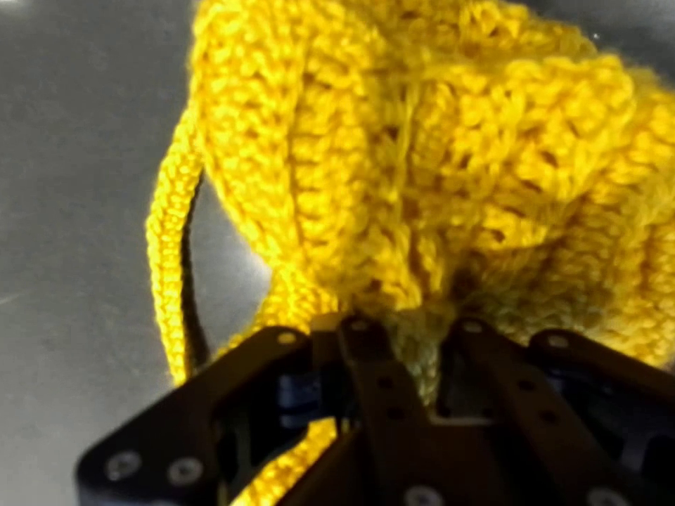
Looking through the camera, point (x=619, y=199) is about 134mm away.
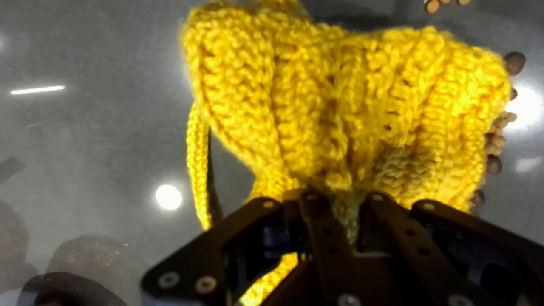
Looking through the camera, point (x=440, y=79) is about 137mm away.
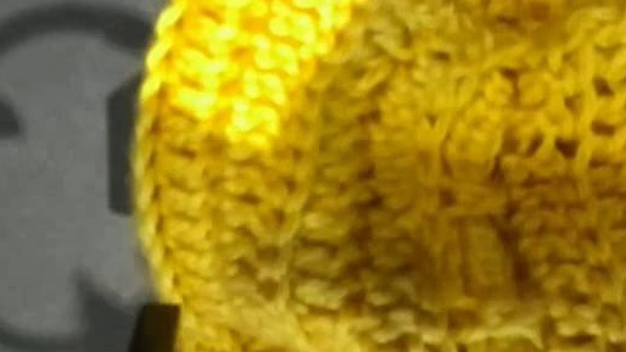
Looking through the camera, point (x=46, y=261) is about 232mm away.
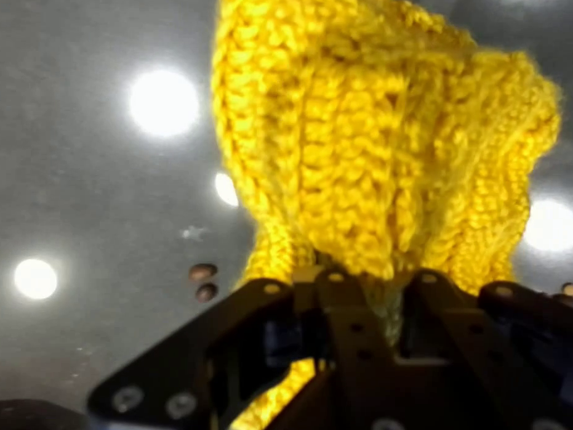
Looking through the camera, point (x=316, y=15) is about 133mm away.
